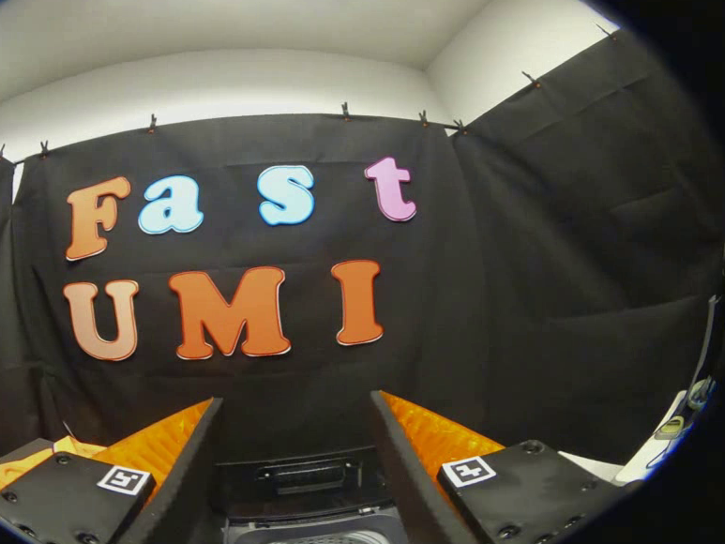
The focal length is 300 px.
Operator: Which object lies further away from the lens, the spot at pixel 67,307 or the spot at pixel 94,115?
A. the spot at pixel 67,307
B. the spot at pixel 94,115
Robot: B
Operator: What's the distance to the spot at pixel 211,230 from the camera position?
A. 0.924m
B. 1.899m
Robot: A
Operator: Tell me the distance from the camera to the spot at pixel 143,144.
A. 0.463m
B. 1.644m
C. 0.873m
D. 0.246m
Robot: C
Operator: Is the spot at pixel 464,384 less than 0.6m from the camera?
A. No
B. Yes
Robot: A
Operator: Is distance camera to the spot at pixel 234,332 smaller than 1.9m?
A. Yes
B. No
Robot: A
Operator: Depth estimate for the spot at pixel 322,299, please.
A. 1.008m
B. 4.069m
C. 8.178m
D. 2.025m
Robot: A
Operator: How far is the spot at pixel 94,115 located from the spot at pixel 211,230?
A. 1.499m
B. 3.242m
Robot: A
